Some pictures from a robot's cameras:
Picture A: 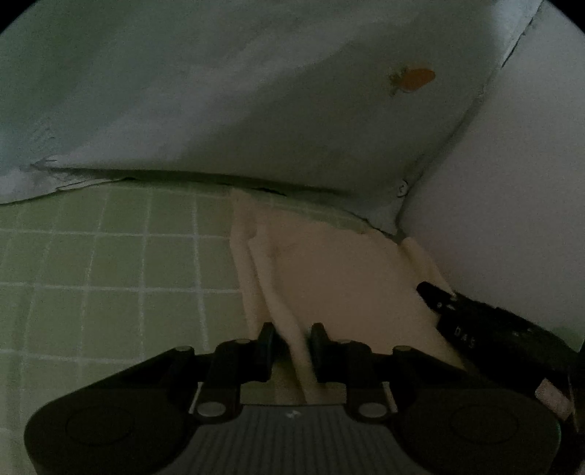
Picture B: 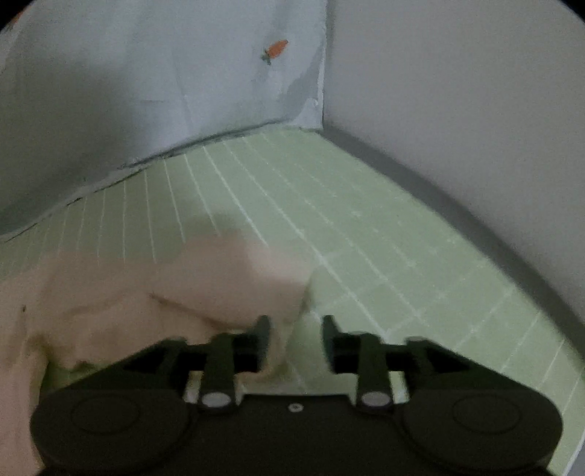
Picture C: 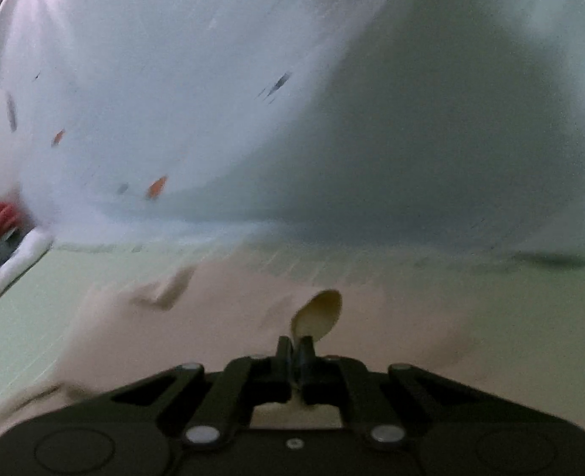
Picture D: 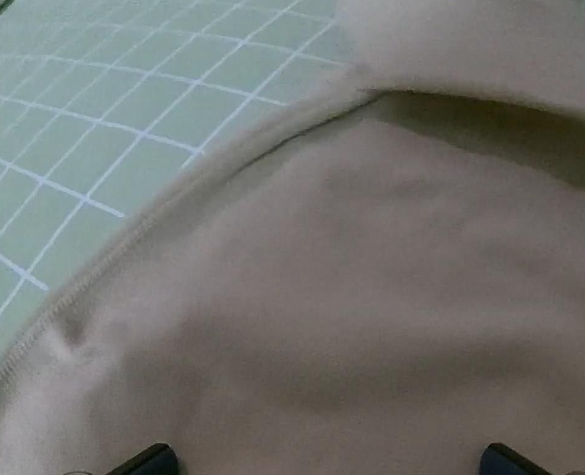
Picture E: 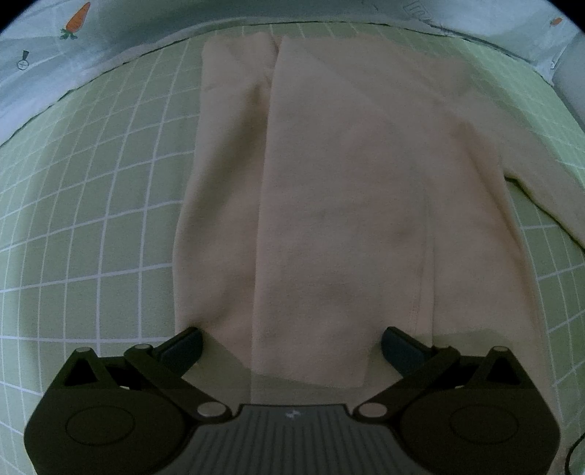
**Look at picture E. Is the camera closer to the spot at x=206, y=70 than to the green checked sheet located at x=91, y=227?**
No.

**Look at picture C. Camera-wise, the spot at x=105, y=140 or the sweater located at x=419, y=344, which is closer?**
The sweater located at x=419, y=344.

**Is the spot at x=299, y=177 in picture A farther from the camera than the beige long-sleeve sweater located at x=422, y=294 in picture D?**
Yes.

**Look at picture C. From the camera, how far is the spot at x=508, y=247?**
Around 34.8cm.

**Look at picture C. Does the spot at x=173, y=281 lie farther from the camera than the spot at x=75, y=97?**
No.

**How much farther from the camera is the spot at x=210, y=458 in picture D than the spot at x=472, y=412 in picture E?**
7.6cm.

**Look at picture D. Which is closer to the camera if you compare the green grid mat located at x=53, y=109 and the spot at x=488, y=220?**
The spot at x=488, y=220.

